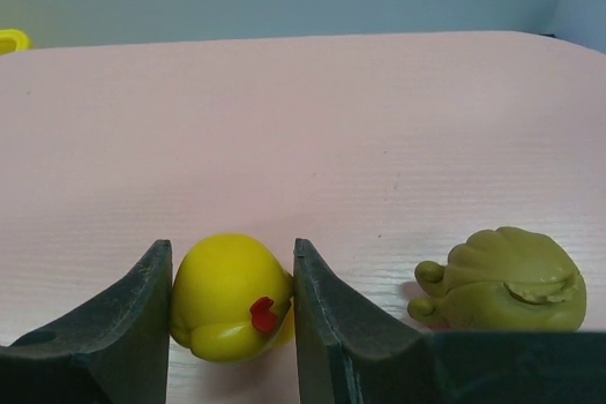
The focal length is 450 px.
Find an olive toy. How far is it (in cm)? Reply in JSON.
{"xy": [500, 281], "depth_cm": 11.7}
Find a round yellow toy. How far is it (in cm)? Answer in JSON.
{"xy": [226, 298], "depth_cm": 11.6}
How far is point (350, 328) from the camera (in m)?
0.08
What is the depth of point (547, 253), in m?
0.12
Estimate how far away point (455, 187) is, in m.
0.18
